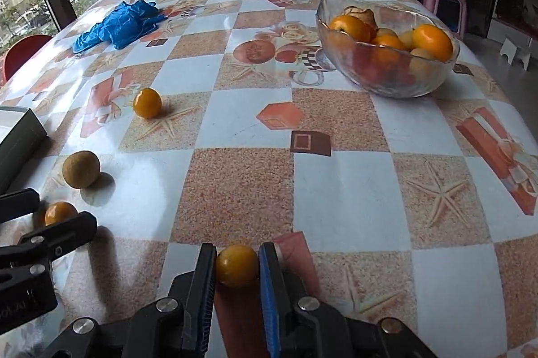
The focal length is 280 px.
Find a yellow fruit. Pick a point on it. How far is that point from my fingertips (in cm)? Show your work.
Where the fingertips would meet: at (237, 259), depth ≈ 12.9 cm
Yellow fruit: at (236, 264), depth ≈ 10.9 cm
Forward = object depth − fingertip depth = 10.9 − 12.9 = -2.0 cm
Right of the fingertips ≈ -0.1 cm
Down from the fingertips ≈ -0.4 cm
Distance = √(forward² + right² + down²) = √((-2.0)² + (-0.1)² + (-0.4)²) = 2.0 cm
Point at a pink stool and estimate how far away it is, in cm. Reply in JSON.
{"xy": [438, 3], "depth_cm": 95.0}
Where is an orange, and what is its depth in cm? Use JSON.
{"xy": [148, 102], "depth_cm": 19.7}
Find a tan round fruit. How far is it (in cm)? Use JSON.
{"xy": [81, 167], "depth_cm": 16.2}
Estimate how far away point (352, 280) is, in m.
0.116
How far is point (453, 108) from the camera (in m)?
0.170
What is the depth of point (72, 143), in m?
0.209
